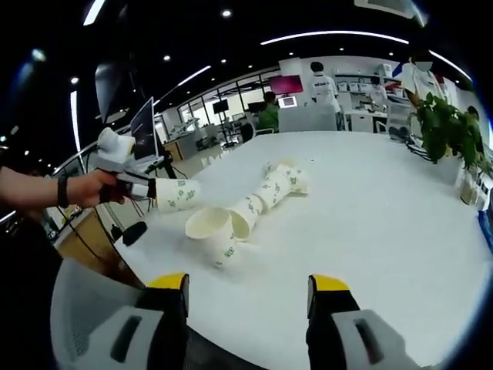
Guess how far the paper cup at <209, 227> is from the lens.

Somewhere near 10.0 in.

